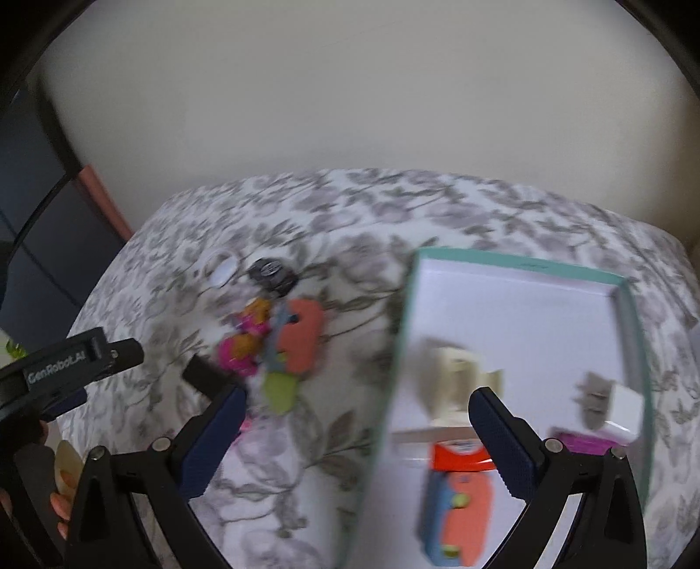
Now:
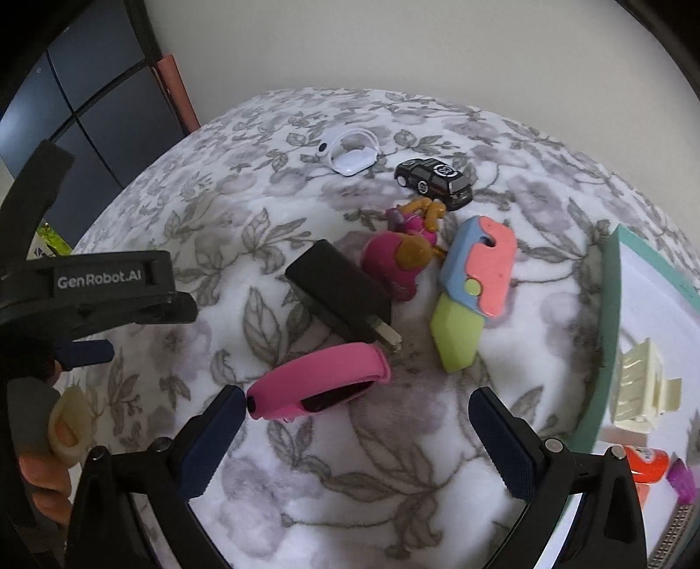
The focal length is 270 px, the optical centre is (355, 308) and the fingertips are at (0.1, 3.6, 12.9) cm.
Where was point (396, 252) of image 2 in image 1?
[230, 351]
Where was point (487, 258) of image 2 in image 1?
[293, 332]
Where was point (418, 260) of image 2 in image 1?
[244, 352]
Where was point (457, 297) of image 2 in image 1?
[273, 367]
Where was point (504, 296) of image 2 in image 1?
[310, 354]
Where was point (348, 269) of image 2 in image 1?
[207, 370]
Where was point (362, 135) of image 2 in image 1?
[223, 252]
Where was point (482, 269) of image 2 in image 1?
[289, 342]
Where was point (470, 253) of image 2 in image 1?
[280, 333]
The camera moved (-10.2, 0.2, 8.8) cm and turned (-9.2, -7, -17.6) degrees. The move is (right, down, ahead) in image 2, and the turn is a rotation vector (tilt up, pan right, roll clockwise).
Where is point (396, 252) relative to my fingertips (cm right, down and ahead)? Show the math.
Same point in image 1: (230, 351)
Lens distortion: too large to triangulate
Estimated depth ~ 13.8 cm
Right of the camera = (x - centre x) * depth / focal length = (396 - 355) * 13.8 / 270 = 2.1 cm
Down from the camera = (y - centre y) * depth / focal length = (252 - 308) * 13.8 / 270 = -2.9 cm
From the fingertips = (right, down, depth) - fingertips = (2.1, -2.9, 13.8) - (0.1, 3.6, 12.9) = (2.0, -6.5, 0.9) cm
Would the fingertips close on that exact spot? no
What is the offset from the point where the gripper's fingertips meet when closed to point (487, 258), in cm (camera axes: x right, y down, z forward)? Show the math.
Same point in image 1: (293, 332)
Lens distortion: too large to triangulate
Estimated depth ~ 14.4 cm
Right of the camera ~ 7.8 cm
Down from the camera ~ -3.0 cm
From the fingertips = (right, down, depth) - fingertips = (7.8, -3.0, 14.4) - (0.1, 3.6, 12.9) = (7.7, -6.6, 1.5) cm
Would the fingertips close on that exact spot? no
